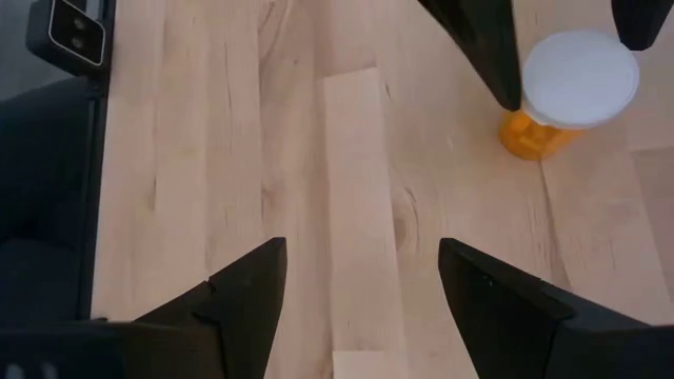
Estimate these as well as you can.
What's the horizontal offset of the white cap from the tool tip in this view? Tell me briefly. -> Close to 9.8 centimeters right.
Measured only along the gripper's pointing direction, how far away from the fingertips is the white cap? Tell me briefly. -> Approx. 6.3 centimeters.
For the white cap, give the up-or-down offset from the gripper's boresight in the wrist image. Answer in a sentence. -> Offset is 5.4 centimeters up.
